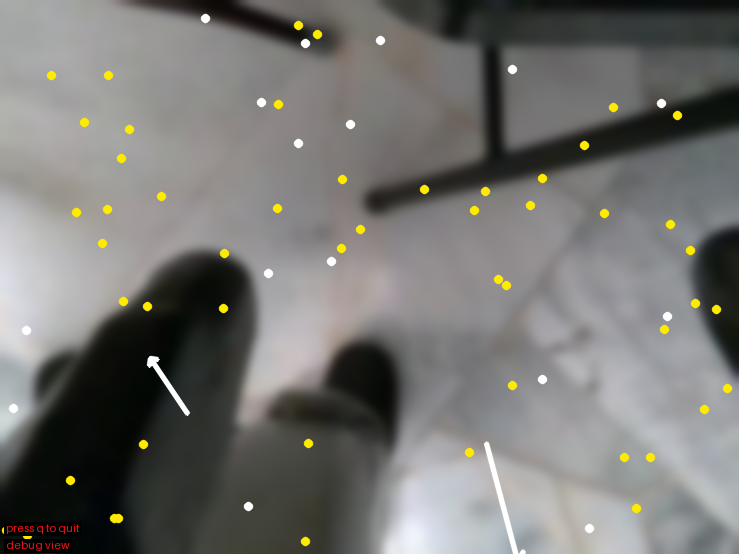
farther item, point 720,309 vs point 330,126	point 330,126
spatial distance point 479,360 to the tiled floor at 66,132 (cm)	45.2
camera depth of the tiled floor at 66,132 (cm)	65.0
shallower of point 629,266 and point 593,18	point 593,18
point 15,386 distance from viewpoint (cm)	65.5
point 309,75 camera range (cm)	63.3
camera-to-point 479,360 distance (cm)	62.8
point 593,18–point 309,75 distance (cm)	44.8
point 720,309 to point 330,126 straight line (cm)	56.5
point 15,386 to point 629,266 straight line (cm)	59.3
